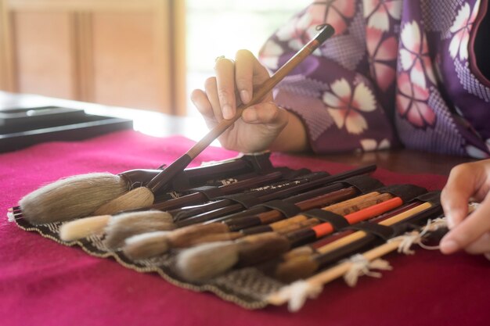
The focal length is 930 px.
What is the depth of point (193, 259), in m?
0.567
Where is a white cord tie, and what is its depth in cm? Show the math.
Position in the image: (364, 268)
Endpoints: (344, 274), (389, 263)
Span in the image = √((389 − 344)² + (274 − 263)²) = 46 px
Actual span ≈ 3.0 cm
Distance from the camera = focal length × actual span / span in the image = 930 × 3.0 / 46 = 60.7 cm
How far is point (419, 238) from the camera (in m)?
0.646
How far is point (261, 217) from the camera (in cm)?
66.0
